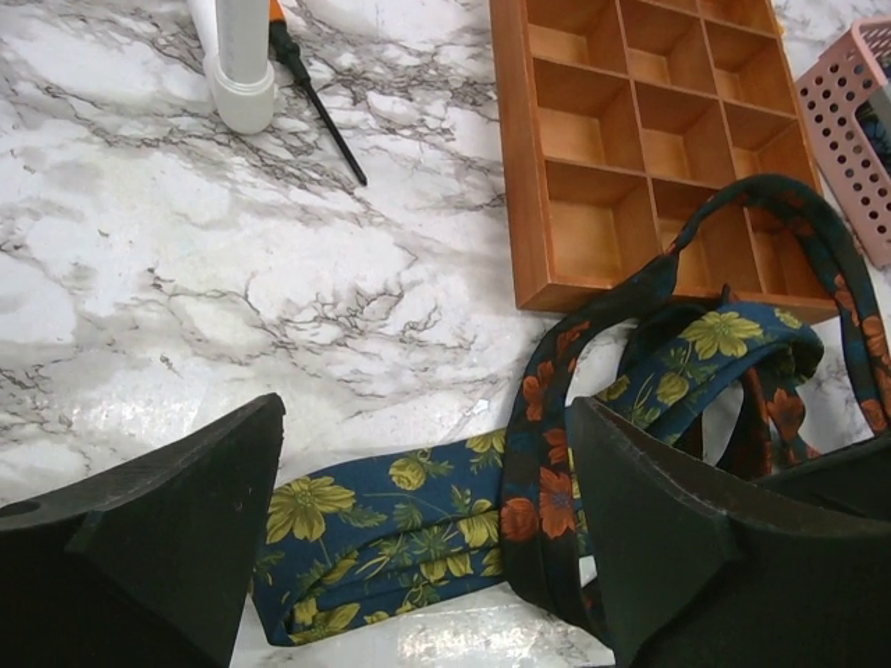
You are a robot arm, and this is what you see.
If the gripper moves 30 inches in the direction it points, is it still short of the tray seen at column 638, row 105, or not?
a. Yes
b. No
b.
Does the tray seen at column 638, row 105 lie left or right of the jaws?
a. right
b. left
a.
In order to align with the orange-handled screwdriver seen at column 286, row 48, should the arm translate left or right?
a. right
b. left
b.
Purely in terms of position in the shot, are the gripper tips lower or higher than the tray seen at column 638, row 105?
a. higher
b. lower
b.
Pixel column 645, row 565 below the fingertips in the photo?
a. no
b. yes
b.
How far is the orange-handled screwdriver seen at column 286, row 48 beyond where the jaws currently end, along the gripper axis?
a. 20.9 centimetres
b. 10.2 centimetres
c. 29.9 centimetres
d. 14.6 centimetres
c.
